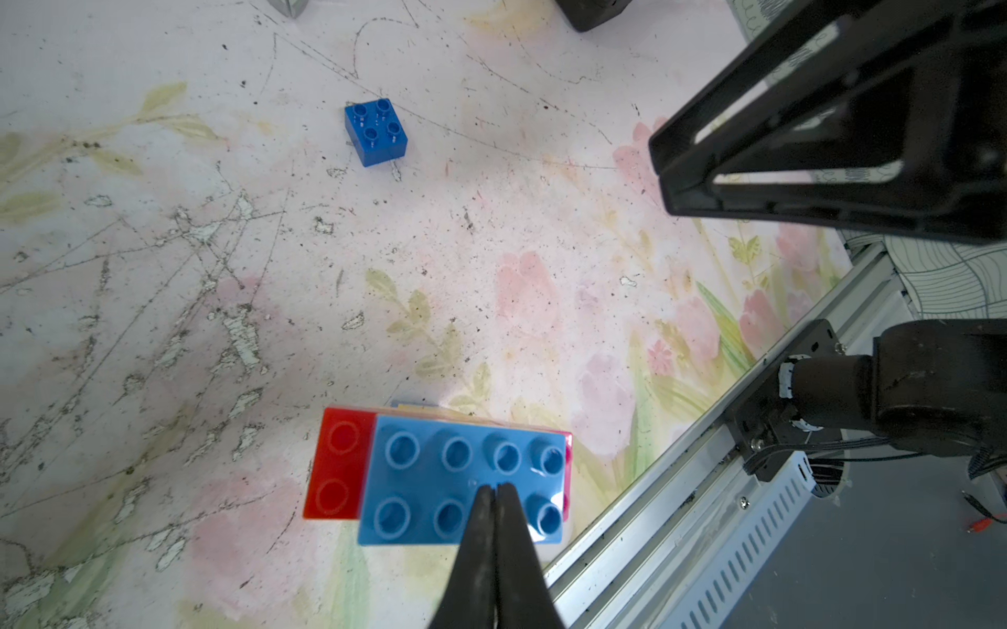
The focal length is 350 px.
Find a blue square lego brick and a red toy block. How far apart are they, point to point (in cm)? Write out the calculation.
Blue square lego brick: at (435, 462), depth ≈ 10.7 cm
Red toy block: at (333, 501), depth ≈ 11.0 cm
Offset across the image ≈ 3.5 cm
Depth offset = 11.0 - 10.7 = 0.3 cm
Distance = √(offset across the image² + depth offset²) = √(3.5² + 0.3²) = 3.5 cm
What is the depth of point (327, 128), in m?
0.246
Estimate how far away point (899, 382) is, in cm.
25.6
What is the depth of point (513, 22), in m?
0.324
